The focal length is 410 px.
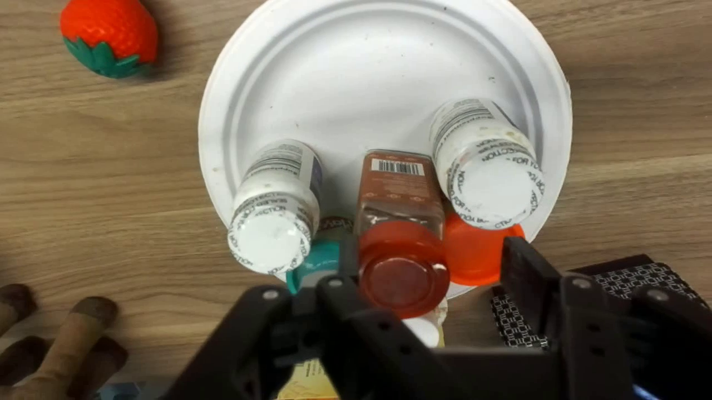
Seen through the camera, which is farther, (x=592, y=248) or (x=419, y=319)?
(x=592, y=248)

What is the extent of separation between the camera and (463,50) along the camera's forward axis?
22.4 centimetres

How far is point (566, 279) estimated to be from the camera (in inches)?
4.97

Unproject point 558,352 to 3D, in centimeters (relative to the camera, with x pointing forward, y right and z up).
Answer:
(9.6, 4.7, -3.5)

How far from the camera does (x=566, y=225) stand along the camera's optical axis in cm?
28.0

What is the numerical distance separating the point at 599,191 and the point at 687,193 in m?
0.055

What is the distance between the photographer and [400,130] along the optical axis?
0.824ft

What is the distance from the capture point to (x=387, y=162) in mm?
232

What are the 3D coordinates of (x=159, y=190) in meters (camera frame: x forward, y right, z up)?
(0.282, -0.137, 0.009)

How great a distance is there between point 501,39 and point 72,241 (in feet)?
1.063

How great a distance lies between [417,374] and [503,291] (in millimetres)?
242

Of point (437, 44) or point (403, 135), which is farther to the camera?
point (403, 135)

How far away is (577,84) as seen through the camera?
9.27 inches

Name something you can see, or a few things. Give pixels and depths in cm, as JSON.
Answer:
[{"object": "teal-lidded tub", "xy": [320, 258], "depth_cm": 22.4}, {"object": "white plate", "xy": [356, 84], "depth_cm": 23.8}, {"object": "orange-lidded tub", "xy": [479, 256], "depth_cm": 22.6}, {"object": "red-capped orange-brown bottle", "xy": [400, 189], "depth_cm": 20.3}]

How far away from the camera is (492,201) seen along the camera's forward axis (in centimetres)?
17.9

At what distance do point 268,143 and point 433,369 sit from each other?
0.670 feet

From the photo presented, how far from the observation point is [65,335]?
0.993ft
